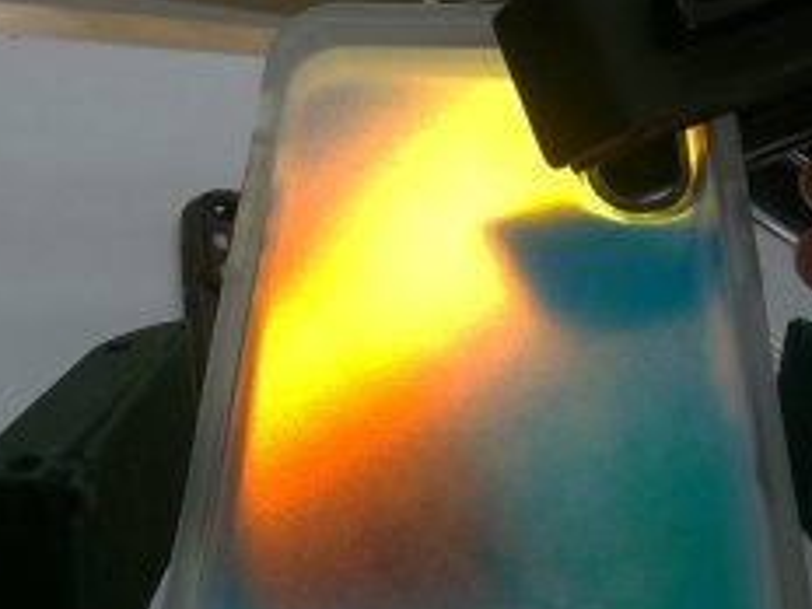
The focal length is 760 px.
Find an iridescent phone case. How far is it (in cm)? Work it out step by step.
Pixel: (484, 579)
Edges: (207, 389), (770, 393)
Size in pixels = sqrt((770 - 207)^2 + (393 - 389)^2) = 563 px
Physical size ≈ 6.5 cm
Distance from the camera = focal length * physical size / size in pixels = 760 * 6.5 / 563 = 8.8 cm
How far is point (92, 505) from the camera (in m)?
0.07
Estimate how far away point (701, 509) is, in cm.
8.2
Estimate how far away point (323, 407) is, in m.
0.09
